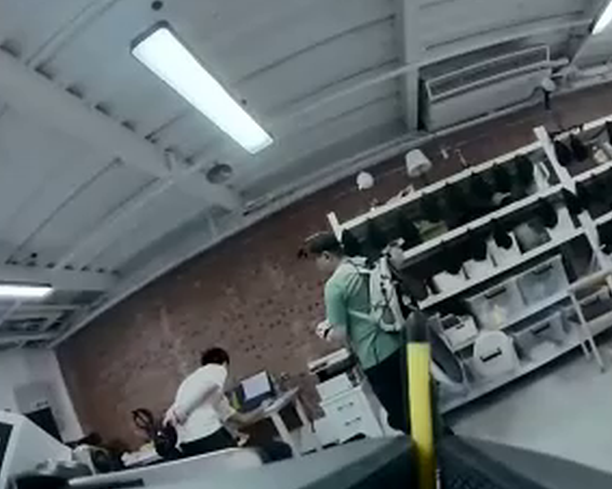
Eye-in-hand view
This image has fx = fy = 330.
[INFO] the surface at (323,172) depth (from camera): 136.8 in
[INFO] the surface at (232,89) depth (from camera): 93.0 in
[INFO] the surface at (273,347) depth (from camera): 134.9 in
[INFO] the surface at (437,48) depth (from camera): 94.8 in
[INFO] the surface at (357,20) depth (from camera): 79.9 in
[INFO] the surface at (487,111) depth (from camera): 118.0 in
